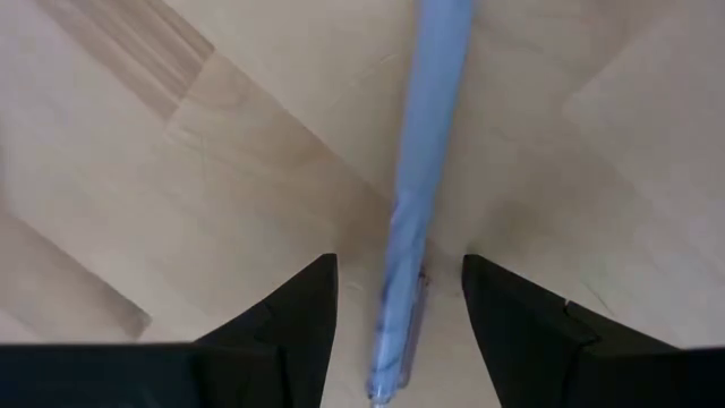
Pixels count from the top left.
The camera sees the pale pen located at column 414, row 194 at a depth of 3.8 in.
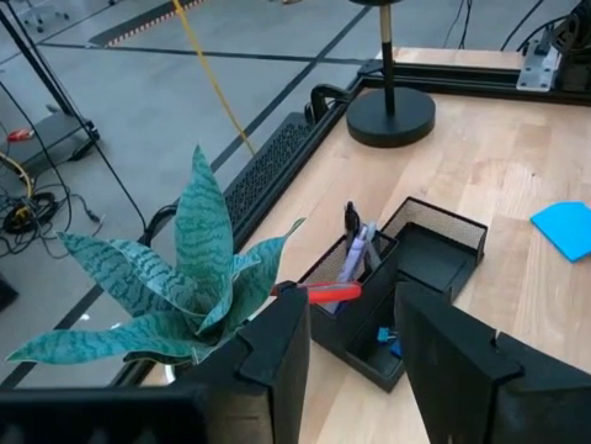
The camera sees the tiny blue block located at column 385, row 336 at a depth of 16.6 in.
